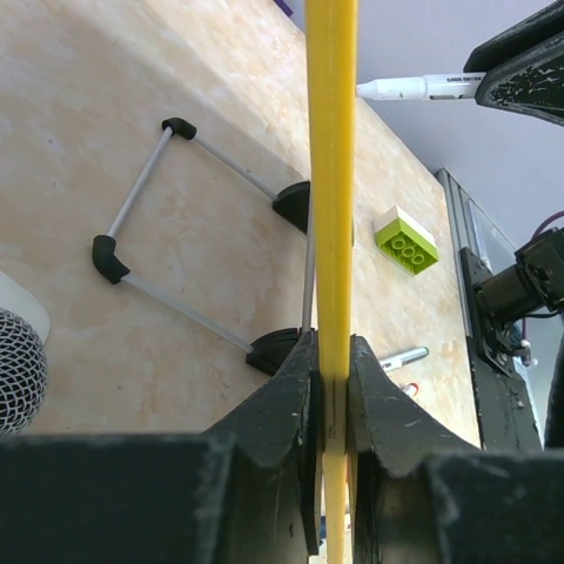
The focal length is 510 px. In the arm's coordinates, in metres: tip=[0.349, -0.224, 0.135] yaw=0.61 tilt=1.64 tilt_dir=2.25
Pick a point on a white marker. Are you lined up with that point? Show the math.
White marker: at (432, 87)
Spot straight below the gripper: (138, 478)
Error right in the image ~ 0.011 m
Error up in the image ~ 0.115 m
Image right, in the arm's axes = (cos(yaw), sin(yaw)) = (cos(0.61), sin(0.61)) = (0.820, 0.573)
Image up, in the arm's axes = (-sin(yaw), cos(yaw)) = (-0.573, 0.820)
Move = error right * image right + error up * image up = 0.011 * (0.820, 0.573) + 0.115 * (-0.573, 0.820) = (-0.057, 0.101) m
Target = tip + move = (0.349, -0.224) + (-0.057, 0.101) = (0.292, -0.123) m
Length of the move = sqrt((-0.057)**2 + 0.101**2) = 0.116 m
Lined up (within 0.02 m)? 0.116 >= 0.02, so no
